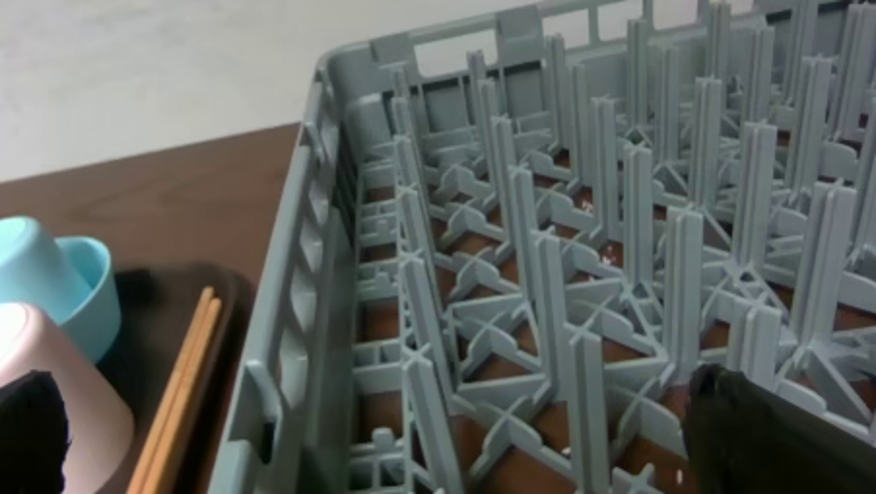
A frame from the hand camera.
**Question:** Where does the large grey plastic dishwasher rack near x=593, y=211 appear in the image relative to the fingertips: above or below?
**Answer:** Above.

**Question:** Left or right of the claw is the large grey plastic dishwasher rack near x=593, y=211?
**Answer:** right

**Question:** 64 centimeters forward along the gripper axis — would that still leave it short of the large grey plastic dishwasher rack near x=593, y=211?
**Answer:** No.

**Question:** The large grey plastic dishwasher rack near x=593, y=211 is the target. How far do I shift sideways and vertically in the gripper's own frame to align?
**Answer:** Right 13.8 centimeters, down 9.4 centimeters.

